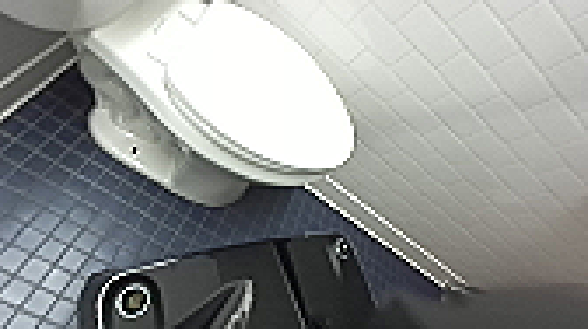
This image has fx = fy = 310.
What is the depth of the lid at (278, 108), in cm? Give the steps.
Real size ≈ 42.2 cm
Opposite edges: (186, 39), (345, 158)
Apparent size = √((345 − 186)² + (158 − 39)²) = 199 px
Depth = focal length × real size / apparent size = 310 × 42.2 / 199 = 65.7 cm
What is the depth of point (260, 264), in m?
0.782
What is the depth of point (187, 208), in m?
0.995
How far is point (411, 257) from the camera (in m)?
1.481
